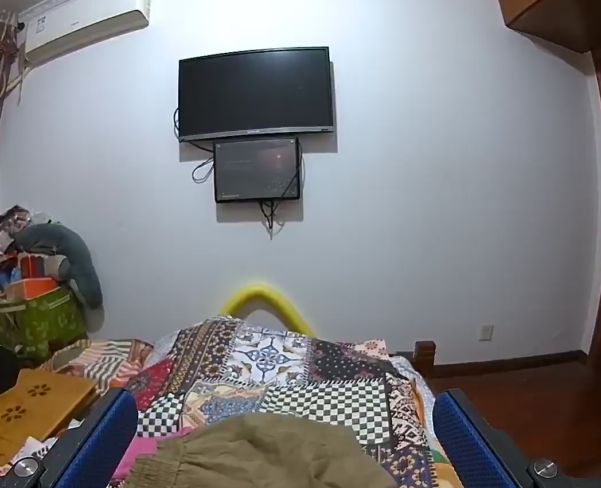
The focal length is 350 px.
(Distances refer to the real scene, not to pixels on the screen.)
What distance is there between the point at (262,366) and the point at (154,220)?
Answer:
46.0 in
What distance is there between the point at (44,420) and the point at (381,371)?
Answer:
33.8 in
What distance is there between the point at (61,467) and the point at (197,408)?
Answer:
26.7 in
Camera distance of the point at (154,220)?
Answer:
67.2 in
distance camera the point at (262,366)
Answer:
33.0 in
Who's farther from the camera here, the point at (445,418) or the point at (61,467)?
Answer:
the point at (445,418)
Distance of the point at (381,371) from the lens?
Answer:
30.5 in
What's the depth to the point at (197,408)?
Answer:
25.9 in
